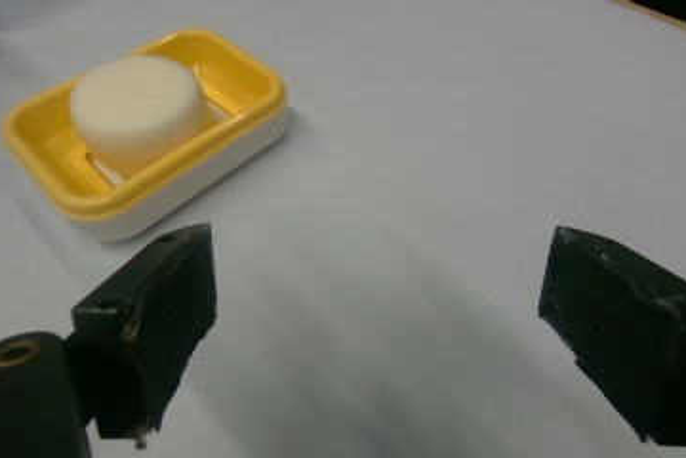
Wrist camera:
Operator: If the robot picked up the round cream soap bar at (x=140, y=107), which way would it have to carry it in the image to reach the soap dish at (x=111, y=205), down or up? Answer in JSON.
Robot: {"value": "down"}
Operator: left or right: which way should the soap dish at (x=111, y=205) move to be centred horizontally in the shot? Answer in JSON.
Robot: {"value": "right"}
Operator: is the round cream soap bar at (x=140, y=107) less than 3 centimeters across
Answer in JSON.
Robot: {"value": false}
Operator: Right or left: which way would the round cream soap bar at (x=140, y=107) need to move to be horizontally centred in the frame? Answer in JSON.
Robot: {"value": "right"}
